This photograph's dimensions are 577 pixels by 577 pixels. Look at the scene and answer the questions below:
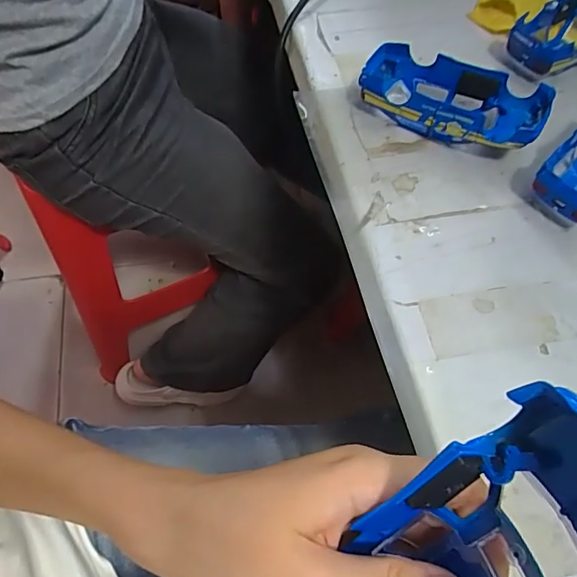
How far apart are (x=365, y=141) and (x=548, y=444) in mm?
269

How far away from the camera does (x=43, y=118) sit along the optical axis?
528 mm

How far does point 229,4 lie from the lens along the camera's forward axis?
112.3 centimetres

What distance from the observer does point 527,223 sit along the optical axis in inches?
13.10

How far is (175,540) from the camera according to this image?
0.174m

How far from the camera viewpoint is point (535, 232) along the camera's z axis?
32.9 centimetres

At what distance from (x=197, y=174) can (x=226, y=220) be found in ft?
0.238

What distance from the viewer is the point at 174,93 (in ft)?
2.129

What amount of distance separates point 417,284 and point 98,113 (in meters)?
0.431

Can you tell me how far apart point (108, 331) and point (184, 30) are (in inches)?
20.26

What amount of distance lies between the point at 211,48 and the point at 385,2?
408 mm

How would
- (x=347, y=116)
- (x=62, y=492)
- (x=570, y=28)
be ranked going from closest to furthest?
(x=62, y=492) < (x=347, y=116) < (x=570, y=28)

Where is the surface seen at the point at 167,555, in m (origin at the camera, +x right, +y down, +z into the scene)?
(-0.043, 0.095, 0.173)

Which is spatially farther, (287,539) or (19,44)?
(19,44)

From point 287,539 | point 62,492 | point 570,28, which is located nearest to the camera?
point 287,539

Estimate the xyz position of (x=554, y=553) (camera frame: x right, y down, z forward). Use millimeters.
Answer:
(126, 125, 231)

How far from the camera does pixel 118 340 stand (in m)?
0.885

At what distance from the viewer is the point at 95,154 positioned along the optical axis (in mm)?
563

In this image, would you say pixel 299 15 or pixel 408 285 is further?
pixel 299 15

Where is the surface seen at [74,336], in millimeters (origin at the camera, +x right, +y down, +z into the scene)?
(-485, 108, 1109)

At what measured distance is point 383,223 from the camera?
329 mm

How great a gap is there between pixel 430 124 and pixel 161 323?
33.45 inches

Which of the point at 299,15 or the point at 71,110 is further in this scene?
the point at 71,110
